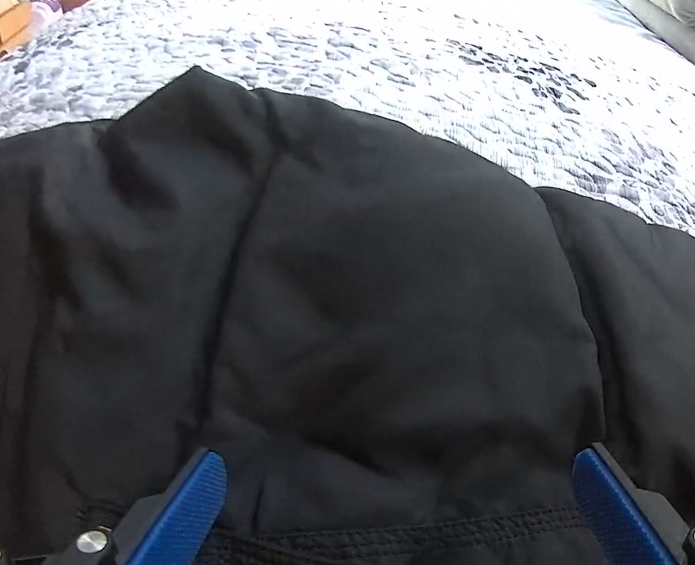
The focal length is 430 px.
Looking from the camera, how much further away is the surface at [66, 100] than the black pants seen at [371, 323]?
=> 13.4 cm.
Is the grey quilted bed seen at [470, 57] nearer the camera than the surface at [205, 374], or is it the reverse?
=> The surface at [205, 374].
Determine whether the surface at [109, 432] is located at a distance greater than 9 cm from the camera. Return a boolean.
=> True
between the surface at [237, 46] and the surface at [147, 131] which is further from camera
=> The surface at [237, 46].
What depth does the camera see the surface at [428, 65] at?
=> 38.3 cm.
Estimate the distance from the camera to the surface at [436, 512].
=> 13.2 cm.
